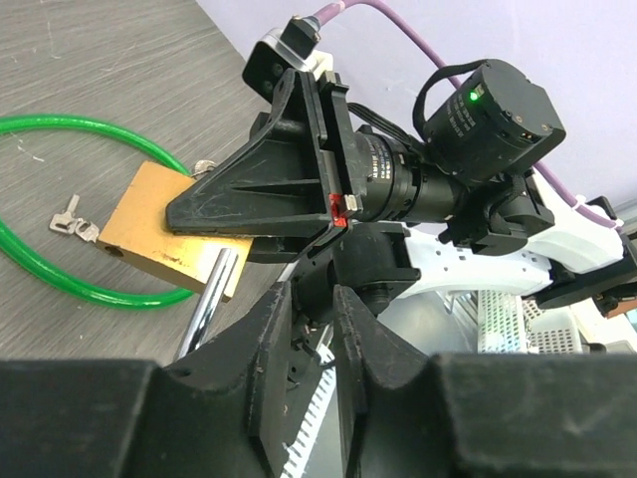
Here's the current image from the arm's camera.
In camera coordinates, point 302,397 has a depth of forty-five centimetres.
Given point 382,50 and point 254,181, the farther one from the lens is point 382,50.
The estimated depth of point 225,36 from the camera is sixty-five centimetres.
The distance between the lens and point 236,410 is five centimetres.
